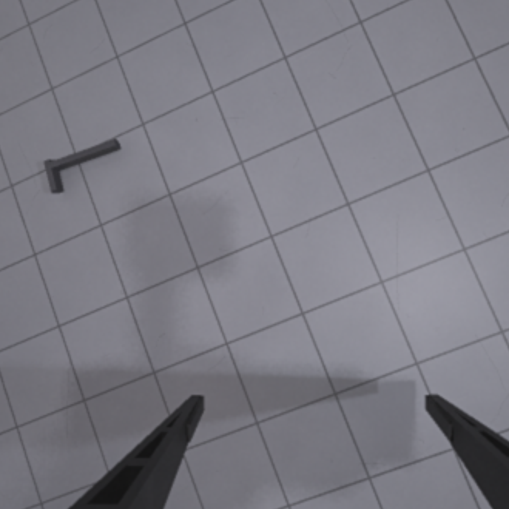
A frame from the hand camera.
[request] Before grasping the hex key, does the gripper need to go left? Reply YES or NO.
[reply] YES.
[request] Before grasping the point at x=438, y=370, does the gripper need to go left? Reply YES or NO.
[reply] NO.
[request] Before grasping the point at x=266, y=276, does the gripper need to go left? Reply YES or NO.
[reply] YES.
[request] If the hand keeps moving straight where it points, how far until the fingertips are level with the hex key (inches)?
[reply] ~1.5 inches.
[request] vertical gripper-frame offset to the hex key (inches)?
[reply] Up 3.6 inches.
